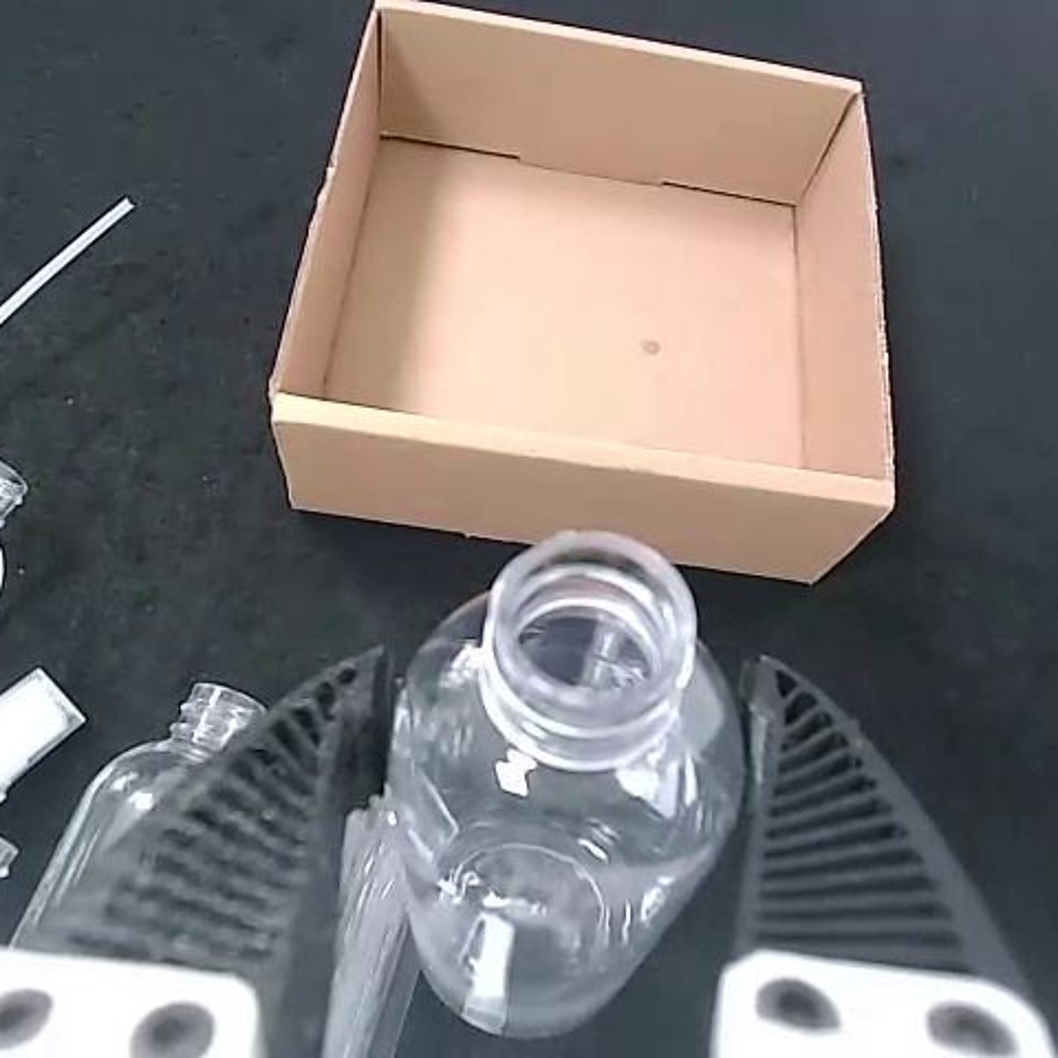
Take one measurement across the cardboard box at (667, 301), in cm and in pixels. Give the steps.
Physical span ≈ 14.9 cm
Edges: (305, 247), (882, 334)
Span in pixels = √((882 − 305)² + (334 − 247)²) = 584 px
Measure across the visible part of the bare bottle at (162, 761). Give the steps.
Physical span ≈ 6.2 cm
Edges: (36, 888), (234, 690)
Span in pixels = √((234 − 36)² + (888 − 690)²) = 280 px
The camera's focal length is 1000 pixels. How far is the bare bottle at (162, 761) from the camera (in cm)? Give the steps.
Distance = focal length × physical span ÷ span in pixels = 1000 × 6.2 ÷ 280 = 22.1 cm
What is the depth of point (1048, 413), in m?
0.314
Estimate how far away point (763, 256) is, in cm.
32.6
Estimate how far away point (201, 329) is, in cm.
30.2
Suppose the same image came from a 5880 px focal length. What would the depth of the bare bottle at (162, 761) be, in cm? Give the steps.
Distance = focal length × physical span ÷ span in pixels = 5880 × 6.2 ÷ 280 = 130.2 cm
